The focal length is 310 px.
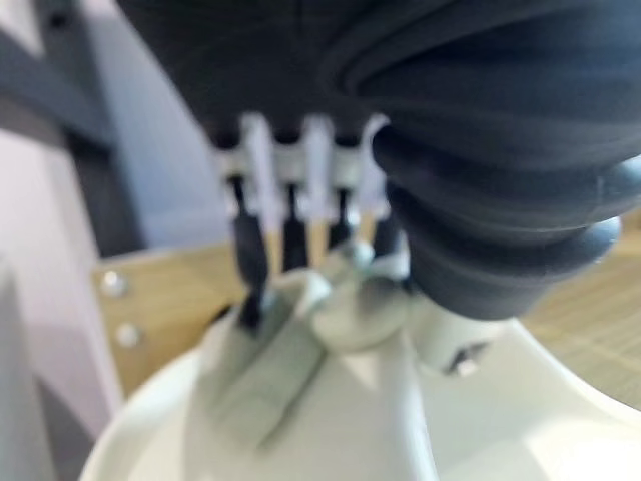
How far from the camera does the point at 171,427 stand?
0.432ft

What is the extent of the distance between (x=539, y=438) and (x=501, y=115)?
17.5cm

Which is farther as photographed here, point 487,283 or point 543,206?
point 487,283

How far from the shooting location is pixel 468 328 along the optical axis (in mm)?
105

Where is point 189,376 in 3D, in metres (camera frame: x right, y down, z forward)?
(-0.063, 0.054, 0.143)

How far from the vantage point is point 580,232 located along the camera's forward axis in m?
0.07

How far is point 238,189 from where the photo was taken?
13.2 centimetres

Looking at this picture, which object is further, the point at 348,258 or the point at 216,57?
the point at 348,258

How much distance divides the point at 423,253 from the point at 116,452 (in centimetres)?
15.4

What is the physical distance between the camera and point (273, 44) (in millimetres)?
72

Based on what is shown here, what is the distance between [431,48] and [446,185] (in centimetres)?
2.5

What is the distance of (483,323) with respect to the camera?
98 millimetres

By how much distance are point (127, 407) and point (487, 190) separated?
170 millimetres

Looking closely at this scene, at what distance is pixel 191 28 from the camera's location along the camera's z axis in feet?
0.23

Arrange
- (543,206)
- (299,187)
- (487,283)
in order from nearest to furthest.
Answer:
(543,206), (487,283), (299,187)

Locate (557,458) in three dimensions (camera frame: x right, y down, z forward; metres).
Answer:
(0.112, 0.098, 0.153)

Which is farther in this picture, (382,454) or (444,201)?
(382,454)

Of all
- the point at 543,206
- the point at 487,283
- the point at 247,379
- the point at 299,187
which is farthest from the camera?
the point at 299,187

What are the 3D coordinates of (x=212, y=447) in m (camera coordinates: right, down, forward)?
(-0.043, 0.070, 0.117)

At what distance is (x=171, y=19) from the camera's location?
0.222 feet

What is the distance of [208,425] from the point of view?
0.393 feet

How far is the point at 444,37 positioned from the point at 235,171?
96mm

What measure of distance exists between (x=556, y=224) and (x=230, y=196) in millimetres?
115
